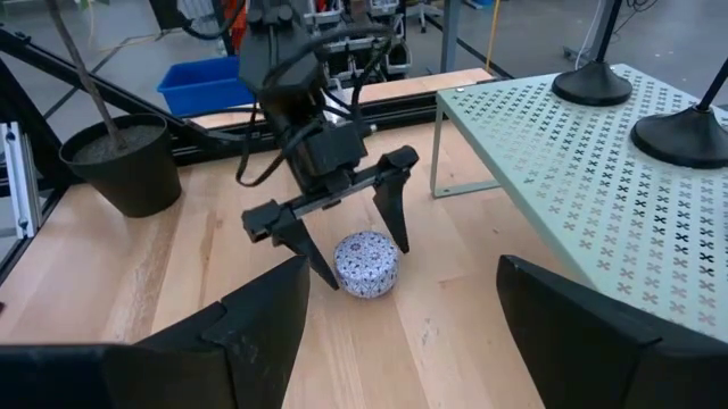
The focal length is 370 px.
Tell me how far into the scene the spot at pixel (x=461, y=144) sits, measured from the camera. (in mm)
549 millimeters from the camera.
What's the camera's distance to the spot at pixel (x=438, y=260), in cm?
Looks like 38.6 centimeters.
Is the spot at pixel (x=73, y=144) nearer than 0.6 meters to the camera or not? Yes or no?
Yes.
